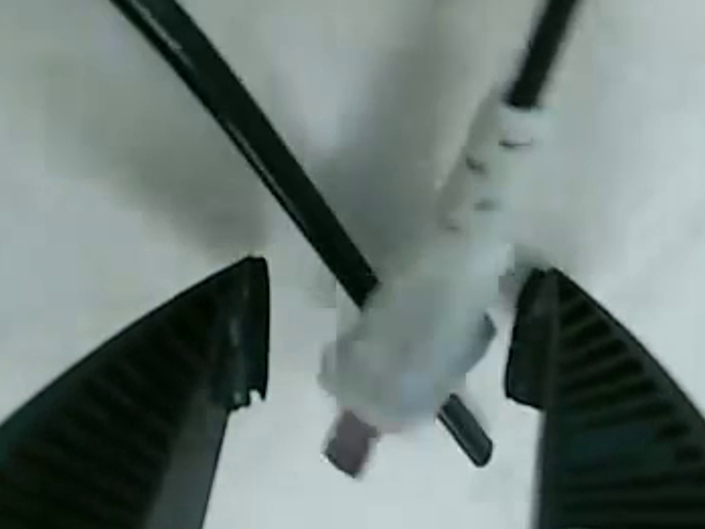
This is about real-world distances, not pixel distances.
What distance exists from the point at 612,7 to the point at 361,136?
34 mm

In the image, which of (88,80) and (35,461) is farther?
(88,80)

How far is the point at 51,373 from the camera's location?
0.473 ft

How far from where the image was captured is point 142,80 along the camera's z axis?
0.375ft

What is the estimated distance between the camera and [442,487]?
0.504 feet

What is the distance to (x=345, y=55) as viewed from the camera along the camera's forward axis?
4.40 inches

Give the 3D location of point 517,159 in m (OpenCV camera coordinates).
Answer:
(0.020, -0.013, 0.110)

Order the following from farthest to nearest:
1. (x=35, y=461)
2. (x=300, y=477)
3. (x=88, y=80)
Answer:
(x=300, y=477) → (x=88, y=80) → (x=35, y=461)

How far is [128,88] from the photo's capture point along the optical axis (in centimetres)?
11.5

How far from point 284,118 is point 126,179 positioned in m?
0.024

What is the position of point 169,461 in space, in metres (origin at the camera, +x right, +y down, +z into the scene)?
(-0.019, 0.020, 0.097)

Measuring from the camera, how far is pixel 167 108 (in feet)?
0.382

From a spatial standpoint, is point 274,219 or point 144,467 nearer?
point 144,467

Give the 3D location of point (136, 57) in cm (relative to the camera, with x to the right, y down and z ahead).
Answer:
(-2.7, -2.6, 11.3)

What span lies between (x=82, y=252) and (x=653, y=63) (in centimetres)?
8.0

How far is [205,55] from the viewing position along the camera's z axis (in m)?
0.108

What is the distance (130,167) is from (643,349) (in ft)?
0.223

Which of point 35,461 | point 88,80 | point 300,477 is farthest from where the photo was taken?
point 300,477

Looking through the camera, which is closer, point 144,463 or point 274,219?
point 144,463

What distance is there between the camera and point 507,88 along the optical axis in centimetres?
10.7

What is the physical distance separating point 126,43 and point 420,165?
0.134 ft

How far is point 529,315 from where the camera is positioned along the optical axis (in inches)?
4.72
